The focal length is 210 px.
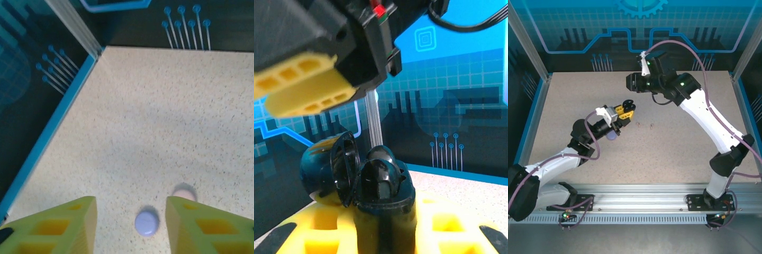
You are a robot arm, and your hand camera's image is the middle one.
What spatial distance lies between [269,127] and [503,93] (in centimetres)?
68.5

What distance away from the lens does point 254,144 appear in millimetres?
529

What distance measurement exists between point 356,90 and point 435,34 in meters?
0.629

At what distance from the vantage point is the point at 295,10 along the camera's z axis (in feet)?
0.282

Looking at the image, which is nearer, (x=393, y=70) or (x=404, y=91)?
(x=393, y=70)

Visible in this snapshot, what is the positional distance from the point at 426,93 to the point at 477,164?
0.307m

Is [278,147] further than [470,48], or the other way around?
[470,48]

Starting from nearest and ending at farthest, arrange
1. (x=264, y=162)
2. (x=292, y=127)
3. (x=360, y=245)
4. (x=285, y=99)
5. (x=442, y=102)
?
1. (x=360, y=245)
2. (x=285, y=99)
3. (x=264, y=162)
4. (x=292, y=127)
5. (x=442, y=102)

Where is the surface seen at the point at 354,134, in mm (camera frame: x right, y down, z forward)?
(-105, 31, 835)

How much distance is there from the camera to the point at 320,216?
71mm

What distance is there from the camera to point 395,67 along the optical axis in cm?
15.6

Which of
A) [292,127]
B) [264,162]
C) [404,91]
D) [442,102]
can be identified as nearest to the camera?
[264,162]

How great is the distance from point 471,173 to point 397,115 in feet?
1.159

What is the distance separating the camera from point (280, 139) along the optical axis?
58.4cm

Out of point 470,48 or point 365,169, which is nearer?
point 365,169

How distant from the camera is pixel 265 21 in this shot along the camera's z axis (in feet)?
0.286

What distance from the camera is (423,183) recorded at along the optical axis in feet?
2.266

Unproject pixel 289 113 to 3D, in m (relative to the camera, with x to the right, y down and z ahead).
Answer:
(-0.064, -0.010, 0.145)

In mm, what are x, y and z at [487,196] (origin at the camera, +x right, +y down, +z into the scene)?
(301, 198, 576)

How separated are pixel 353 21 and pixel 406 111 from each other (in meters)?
0.731

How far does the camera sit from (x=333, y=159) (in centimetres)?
7.2

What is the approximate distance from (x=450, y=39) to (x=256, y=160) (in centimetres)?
66.9

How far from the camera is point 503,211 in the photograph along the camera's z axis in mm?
509
